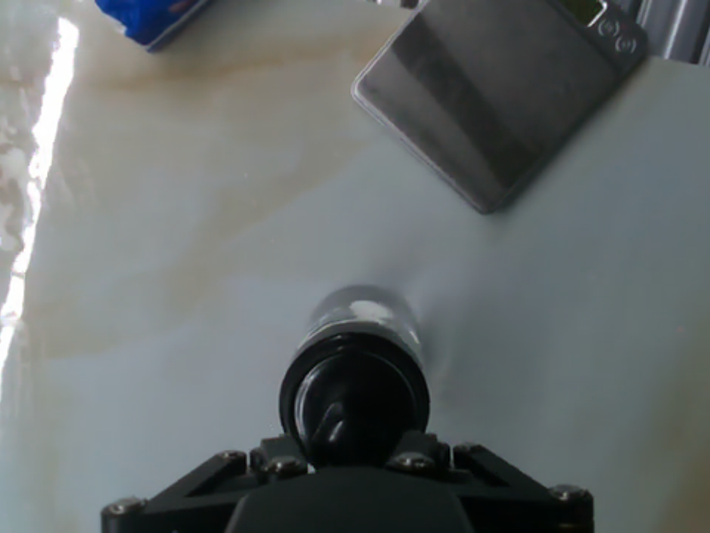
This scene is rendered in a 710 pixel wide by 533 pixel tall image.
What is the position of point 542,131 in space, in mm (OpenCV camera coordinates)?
(100, -72, 357)

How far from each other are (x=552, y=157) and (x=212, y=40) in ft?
0.659

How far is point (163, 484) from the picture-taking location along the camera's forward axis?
401 millimetres

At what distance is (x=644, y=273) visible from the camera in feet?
1.246

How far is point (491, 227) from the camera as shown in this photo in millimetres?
380

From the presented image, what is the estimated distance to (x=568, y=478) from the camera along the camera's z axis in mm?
398

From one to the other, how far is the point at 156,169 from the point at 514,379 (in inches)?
9.48

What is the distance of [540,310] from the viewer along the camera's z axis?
1.265 ft

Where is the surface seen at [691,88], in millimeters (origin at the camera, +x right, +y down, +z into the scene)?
(183, -97, 364)

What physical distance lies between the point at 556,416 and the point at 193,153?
26.1 centimetres

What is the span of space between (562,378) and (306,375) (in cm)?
19.7

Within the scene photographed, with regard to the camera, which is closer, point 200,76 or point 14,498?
point 200,76

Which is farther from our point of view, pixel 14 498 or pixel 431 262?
pixel 14 498

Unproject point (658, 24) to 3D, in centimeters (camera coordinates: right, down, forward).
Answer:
(16.5, -13.1, 36.1)

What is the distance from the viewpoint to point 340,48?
0.370 metres

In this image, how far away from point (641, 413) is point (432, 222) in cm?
16.5

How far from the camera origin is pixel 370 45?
36.9 centimetres

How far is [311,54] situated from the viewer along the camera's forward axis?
37.1 centimetres

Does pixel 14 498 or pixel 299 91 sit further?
pixel 14 498

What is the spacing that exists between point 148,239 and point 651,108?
293mm

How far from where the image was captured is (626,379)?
389mm
